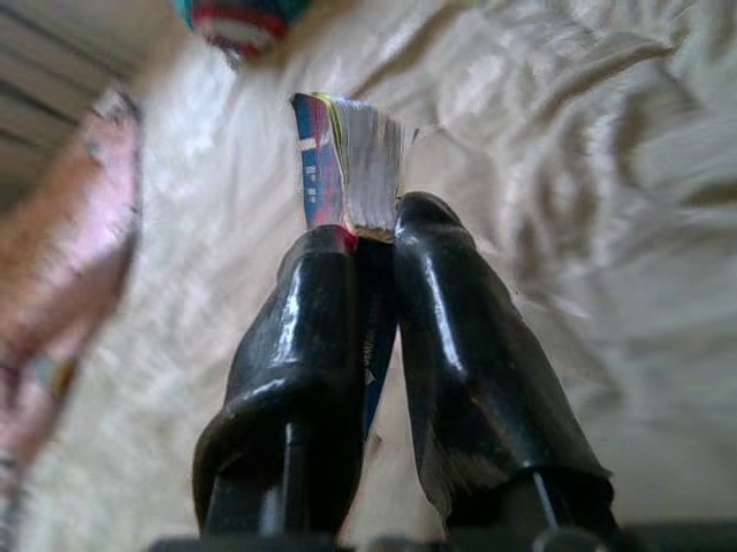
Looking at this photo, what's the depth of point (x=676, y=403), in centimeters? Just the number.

22.8

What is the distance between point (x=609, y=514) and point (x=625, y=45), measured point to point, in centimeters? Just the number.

37.0

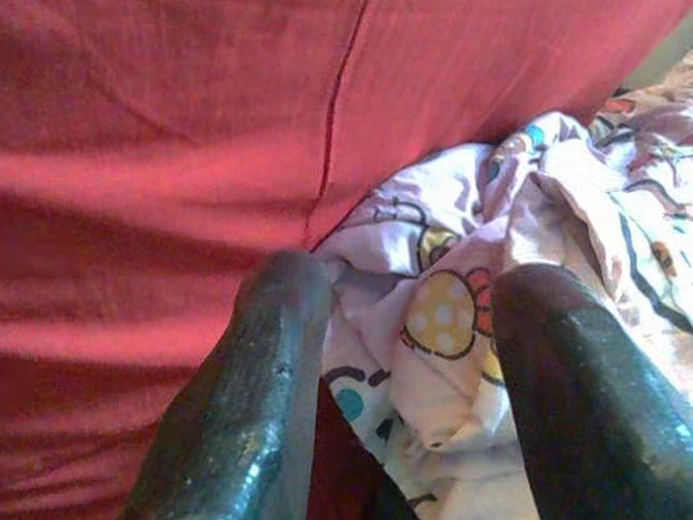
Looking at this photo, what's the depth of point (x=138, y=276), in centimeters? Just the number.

27.6

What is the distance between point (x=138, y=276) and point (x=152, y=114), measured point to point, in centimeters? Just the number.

9.6

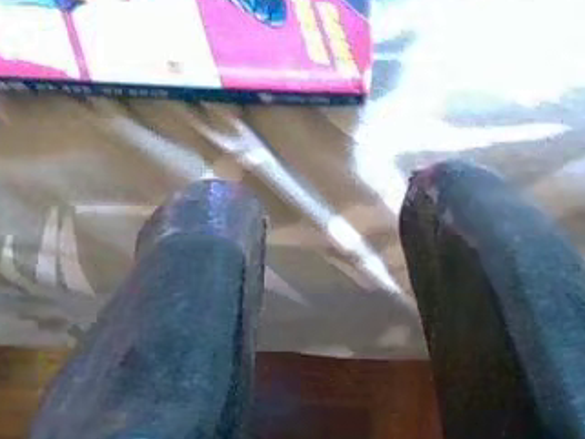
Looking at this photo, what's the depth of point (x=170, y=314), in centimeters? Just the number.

6.3

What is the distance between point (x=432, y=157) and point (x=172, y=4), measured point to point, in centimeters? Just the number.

10.6

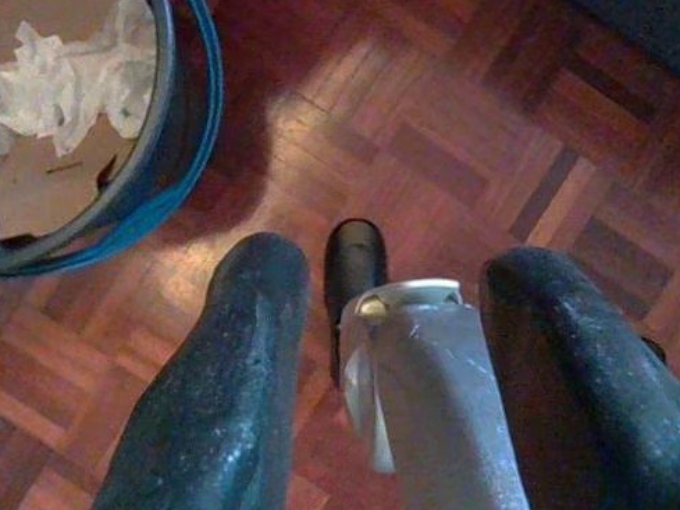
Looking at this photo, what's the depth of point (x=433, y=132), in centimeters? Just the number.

63.8

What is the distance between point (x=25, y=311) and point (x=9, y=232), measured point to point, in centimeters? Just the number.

22.0

